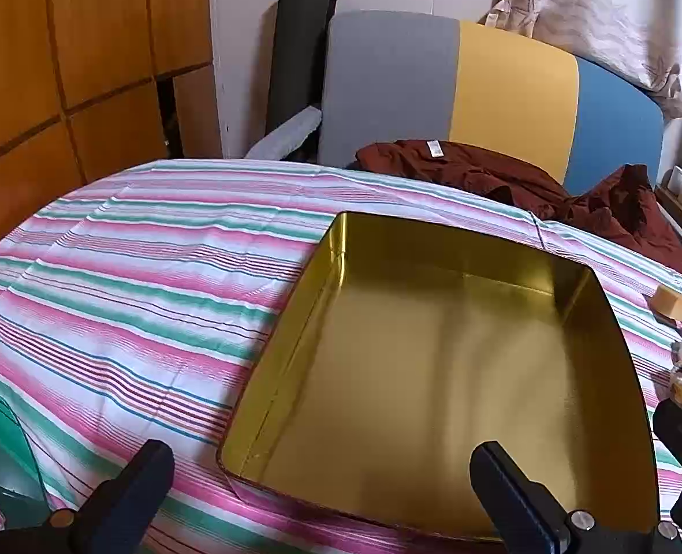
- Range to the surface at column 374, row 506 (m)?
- It's 0.18 metres away.
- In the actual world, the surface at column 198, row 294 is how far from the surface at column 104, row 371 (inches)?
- Approximately 5 inches.
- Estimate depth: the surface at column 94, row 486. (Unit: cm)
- 17 centimetres, roughly.
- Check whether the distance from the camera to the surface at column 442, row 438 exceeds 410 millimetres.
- no
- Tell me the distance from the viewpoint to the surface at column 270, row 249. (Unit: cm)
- Close to 39 centimetres.
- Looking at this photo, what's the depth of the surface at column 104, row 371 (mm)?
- I'd estimate 247 millimetres.
